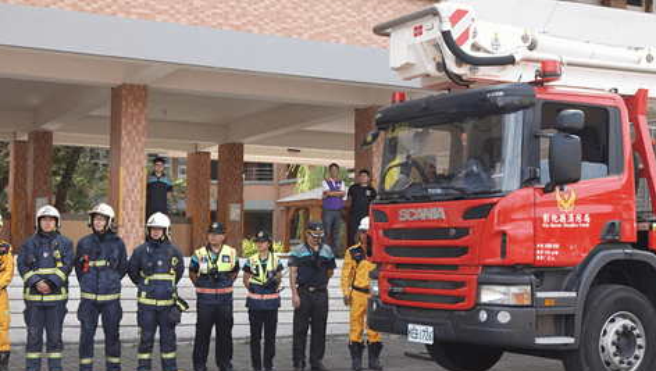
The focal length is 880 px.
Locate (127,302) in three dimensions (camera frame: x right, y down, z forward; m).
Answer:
(-3.01, 1.75, 13.10)

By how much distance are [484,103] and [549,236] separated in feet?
4.26

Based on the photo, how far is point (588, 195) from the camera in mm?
7953

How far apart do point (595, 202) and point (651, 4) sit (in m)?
13.5

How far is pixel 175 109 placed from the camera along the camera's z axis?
21.0m

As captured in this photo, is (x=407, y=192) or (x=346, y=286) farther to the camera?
(x=346, y=286)

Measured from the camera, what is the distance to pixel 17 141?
914 inches

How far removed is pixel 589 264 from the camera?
7.84m

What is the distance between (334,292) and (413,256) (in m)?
6.72

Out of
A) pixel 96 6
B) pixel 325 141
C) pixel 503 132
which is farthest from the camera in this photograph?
pixel 325 141

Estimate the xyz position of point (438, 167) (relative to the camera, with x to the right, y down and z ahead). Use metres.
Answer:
(1.02, -0.17, 8.19)

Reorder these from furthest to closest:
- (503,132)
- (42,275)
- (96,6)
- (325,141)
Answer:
(325,141) → (96,6) → (42,275) → (503,132)

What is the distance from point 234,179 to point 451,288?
16.2m

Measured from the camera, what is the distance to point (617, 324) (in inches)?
315

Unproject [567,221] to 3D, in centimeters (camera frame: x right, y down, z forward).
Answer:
(210, 32, 780)

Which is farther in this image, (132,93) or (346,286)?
(132,93)

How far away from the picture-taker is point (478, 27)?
8650mm

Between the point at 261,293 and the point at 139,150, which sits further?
the point at 139,150

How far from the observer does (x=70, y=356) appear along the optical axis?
11.4 m

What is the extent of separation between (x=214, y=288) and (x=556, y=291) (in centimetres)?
413

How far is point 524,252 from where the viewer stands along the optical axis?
24.9ft

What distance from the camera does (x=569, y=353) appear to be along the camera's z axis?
7.82m

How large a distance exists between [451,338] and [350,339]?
318 centimetres
